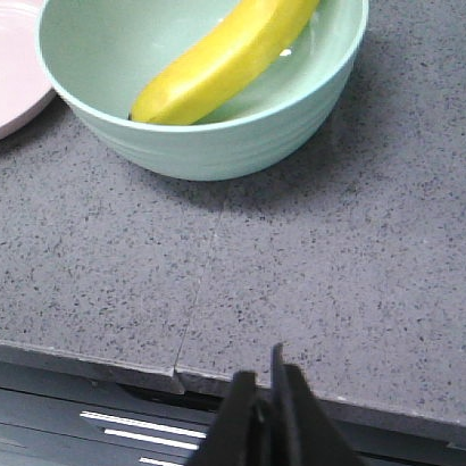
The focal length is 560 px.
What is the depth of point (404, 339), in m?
0.32
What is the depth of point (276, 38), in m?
0.36
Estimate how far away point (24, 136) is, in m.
0.41
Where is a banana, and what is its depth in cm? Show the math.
Position in the image: (227, 58)
Endpoints: (204, 36), (247, 86)
Size in pixels = sqrt((247 - 204)^2 + (86 - 36)^2) = 66 px
True size ≈ 4.2 cm
Distance = focal length * true size / size in pixels = 560 * 4.2 / 66 = 35.6 cm
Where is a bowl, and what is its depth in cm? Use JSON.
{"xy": [240, 136], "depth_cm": 29.1}
